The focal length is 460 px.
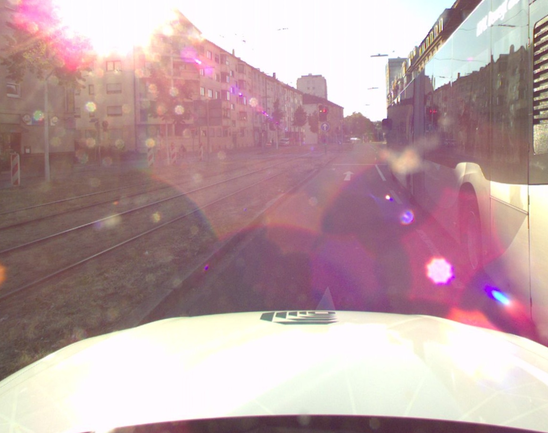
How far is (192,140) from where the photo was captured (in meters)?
58.0

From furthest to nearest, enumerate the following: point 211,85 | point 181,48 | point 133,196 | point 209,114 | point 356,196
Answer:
point 211,85, point 181,48, point 209,114, point 133,196, point 356,196

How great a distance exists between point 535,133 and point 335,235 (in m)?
4.64

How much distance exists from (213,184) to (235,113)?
206 feet

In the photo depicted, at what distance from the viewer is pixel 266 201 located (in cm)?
1032

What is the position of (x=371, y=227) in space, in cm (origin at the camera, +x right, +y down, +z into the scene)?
(167, 15, 787)

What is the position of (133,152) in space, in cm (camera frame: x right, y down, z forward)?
(-1614, -754, 5324)

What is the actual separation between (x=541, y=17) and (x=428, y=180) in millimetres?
4811

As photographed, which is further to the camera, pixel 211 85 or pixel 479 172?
pixel 211 85

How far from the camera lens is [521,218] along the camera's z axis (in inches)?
123

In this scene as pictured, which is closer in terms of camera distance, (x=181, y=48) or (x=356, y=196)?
(x=356, y=196)

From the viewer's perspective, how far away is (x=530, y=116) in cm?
281

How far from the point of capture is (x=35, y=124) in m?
30.3

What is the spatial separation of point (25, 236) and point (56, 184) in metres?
9.29

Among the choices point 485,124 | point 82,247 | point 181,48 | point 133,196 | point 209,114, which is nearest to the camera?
point 485,124

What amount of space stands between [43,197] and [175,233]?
7.83 metres

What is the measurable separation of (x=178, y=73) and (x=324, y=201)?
49.6 m

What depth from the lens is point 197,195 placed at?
1275cm

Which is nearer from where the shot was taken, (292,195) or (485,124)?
(485,124)

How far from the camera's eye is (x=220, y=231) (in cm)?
709

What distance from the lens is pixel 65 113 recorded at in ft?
109

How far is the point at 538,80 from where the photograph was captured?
9.01 ft

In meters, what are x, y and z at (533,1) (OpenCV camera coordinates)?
(1.69, -1.37, 2.73)
